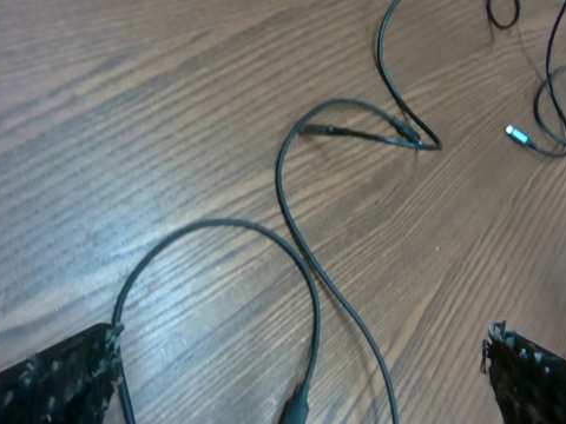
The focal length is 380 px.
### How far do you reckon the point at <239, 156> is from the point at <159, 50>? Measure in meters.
around 0.099 m

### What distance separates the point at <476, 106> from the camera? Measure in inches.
around 16.9 in

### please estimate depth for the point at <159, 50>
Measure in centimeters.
around 29.1 cm

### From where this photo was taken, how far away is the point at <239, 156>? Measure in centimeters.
around 28.9 cm

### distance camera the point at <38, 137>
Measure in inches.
around 9.5 in

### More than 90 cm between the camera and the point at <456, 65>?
no

